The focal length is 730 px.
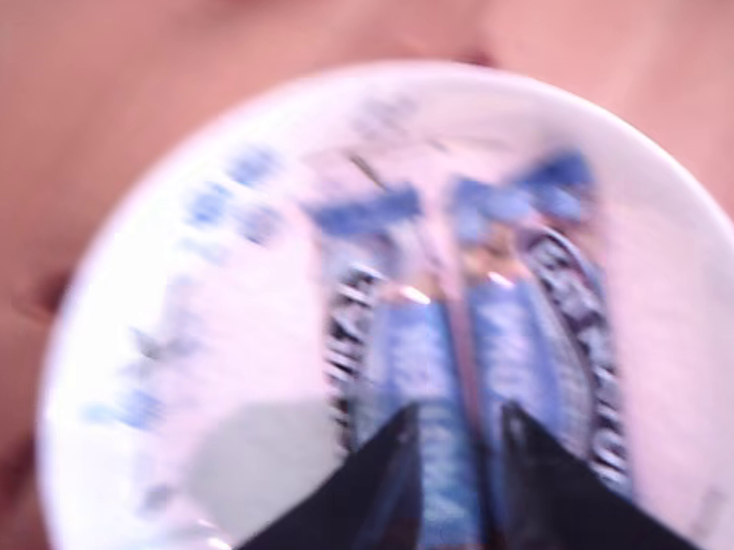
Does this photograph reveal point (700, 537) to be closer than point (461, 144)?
Yes

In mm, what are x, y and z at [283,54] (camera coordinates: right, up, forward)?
(-27, 73, 247)

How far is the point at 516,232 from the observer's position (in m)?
0.20

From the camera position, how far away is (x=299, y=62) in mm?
246

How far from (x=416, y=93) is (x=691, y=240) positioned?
8.5 cm

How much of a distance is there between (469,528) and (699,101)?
5.75 inches

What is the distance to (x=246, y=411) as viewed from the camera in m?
0.23

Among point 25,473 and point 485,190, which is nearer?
point 485,190

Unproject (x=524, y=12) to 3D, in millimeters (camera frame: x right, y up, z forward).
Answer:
(51, 85, 233)

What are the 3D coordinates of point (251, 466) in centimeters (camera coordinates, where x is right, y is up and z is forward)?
(-3.5, -5.8, 22.6)

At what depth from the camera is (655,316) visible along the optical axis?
20.3 cm

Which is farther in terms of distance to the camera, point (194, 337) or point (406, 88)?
point (194, 337)

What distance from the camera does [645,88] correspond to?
22.4 cm

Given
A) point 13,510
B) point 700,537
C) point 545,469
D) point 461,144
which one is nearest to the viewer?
point 545,469

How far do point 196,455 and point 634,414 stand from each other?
131 mm

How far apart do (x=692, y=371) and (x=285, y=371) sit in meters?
0.12

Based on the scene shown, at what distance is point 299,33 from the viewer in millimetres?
247

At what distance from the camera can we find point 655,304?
0.20 m

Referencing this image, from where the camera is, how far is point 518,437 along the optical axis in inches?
4.45

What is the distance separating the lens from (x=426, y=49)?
0.24 metres

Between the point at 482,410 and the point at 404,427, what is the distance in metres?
0.08

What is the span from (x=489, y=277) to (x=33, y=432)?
15.7 cm

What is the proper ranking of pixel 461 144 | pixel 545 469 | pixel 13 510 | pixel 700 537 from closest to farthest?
pixel 545 469, pixel 700 537, pixel 461 144, pixel 13 510
